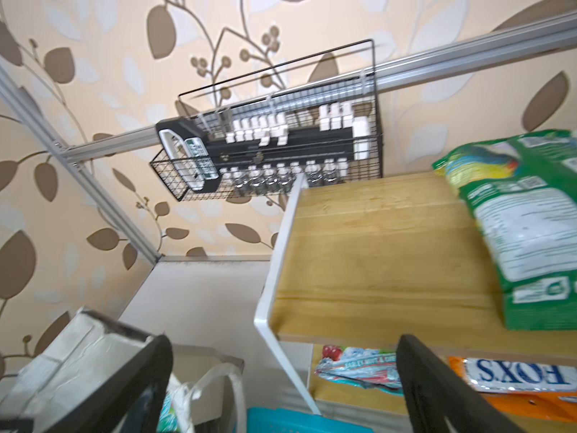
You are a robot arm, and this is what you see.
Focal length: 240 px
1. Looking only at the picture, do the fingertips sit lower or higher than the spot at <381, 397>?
In the picture, the fingertips appear higher than the spot at <381, 397>.
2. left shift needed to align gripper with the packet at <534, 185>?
No
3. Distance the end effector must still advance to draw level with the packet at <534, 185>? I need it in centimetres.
Still 10.7 centimetres.
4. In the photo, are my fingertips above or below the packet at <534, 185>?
The fingertips appear below the packet at <534, 185> in the photo.
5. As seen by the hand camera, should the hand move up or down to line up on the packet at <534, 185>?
Up, as the camera sees it.
